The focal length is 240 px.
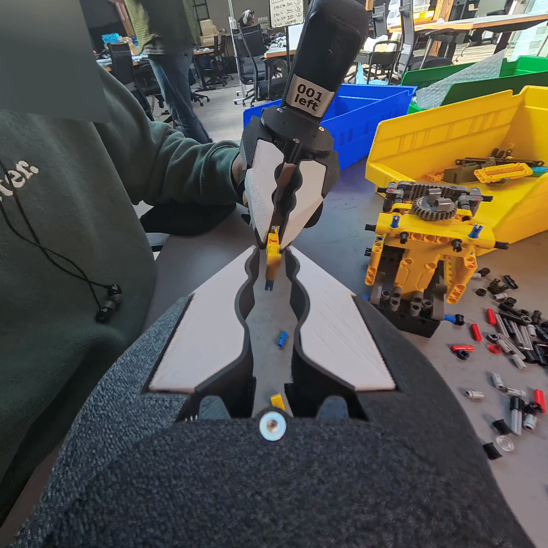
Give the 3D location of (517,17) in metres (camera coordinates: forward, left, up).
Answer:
(2.036, -2.127, 2.239)

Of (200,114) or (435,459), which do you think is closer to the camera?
(435,459)

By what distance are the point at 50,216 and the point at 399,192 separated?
0.985 feet

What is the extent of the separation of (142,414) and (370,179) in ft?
1.324

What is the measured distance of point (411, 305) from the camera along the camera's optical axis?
7.91 inches

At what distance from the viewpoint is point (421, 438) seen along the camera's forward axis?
5.3cm

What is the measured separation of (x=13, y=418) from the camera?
0.510ft

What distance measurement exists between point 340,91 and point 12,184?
66.6cm

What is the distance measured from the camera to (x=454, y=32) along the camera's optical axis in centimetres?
233.4

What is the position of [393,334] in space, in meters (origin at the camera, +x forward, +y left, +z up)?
(0.079, -0.039, -0.020)

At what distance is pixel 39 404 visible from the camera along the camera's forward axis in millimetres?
168

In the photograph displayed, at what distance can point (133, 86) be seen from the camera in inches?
111.12

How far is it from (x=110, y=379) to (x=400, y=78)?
150.49 inches

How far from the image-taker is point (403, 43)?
2.581 m

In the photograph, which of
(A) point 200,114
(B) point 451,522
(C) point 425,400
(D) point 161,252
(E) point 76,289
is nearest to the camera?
(B) point 451,522

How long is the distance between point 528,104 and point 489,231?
426 millimetres

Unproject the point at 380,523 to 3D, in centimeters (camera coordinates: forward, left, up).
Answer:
(4.0, -1.8, -4.1)

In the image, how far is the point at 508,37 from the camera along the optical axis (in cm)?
211.2

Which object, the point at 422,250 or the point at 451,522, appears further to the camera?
the point at 422,250

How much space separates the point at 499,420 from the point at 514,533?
0.171 m

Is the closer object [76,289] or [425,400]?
[425,400]

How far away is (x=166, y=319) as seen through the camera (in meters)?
0.084

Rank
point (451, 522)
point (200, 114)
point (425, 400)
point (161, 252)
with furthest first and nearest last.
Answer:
point (200, 114) > point (161, 252) > point (425, 400) > point (451, 522)
